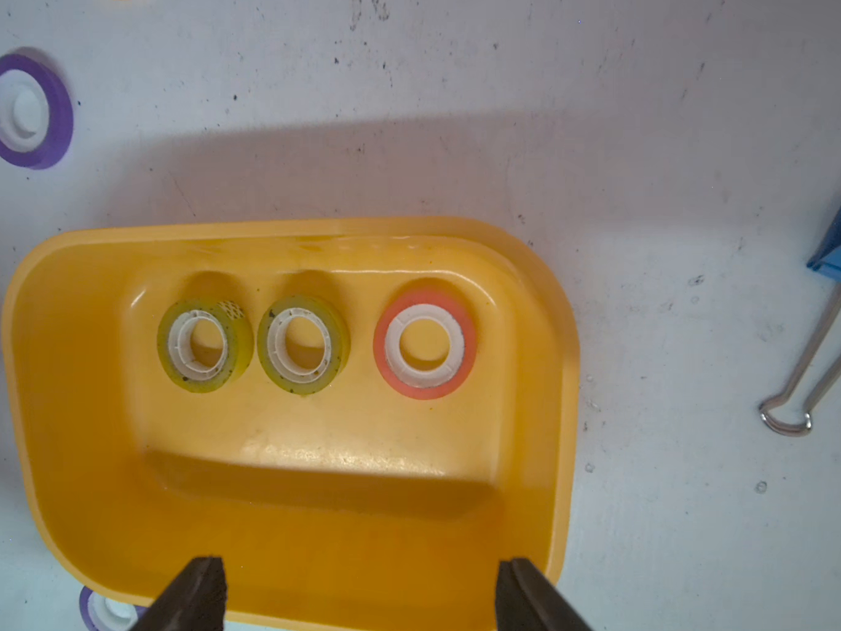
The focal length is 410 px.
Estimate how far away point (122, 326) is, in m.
0.243
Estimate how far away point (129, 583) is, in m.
0.204
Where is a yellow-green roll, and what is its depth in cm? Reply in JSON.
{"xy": [299, 380], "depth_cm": 21.5}
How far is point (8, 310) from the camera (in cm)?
18.6
